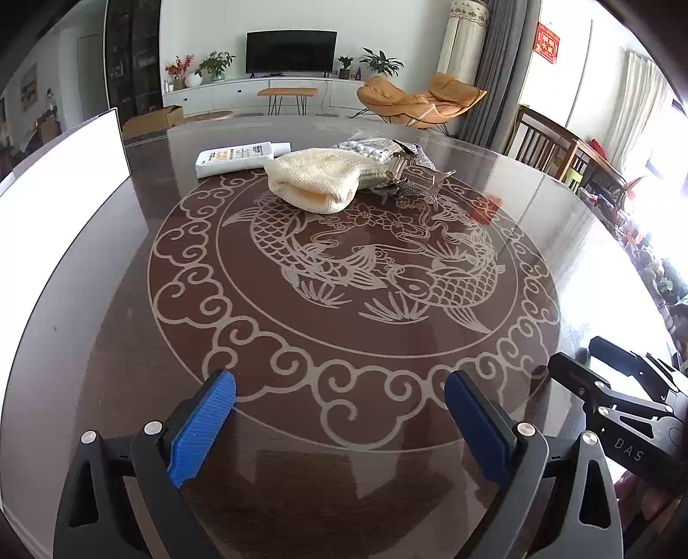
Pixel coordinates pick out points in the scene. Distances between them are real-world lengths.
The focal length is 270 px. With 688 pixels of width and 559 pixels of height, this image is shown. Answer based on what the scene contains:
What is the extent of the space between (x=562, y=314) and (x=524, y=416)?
0.392ft

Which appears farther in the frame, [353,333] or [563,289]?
[563,289]

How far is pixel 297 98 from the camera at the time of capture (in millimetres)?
1919

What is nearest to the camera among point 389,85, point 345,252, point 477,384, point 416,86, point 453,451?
point 453,451

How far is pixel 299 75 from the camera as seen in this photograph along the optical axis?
6.388 feet

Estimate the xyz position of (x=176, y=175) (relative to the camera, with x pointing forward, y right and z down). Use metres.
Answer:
(0.240, -0.184, -0.142)

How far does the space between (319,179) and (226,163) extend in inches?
4.96

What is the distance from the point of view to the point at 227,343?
0.425ft

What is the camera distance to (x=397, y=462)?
4.01 inches

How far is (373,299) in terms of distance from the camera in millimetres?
159

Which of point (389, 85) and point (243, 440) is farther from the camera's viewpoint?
point (389, 85)

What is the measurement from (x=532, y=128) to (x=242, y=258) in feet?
8.179

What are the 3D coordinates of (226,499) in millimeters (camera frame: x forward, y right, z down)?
(82, -48, 87)

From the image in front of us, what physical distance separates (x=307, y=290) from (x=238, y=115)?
9.109 feet

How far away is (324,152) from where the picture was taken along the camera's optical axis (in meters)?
0.200

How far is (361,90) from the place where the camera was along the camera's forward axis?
1459 millimetres

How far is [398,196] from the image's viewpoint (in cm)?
22.9
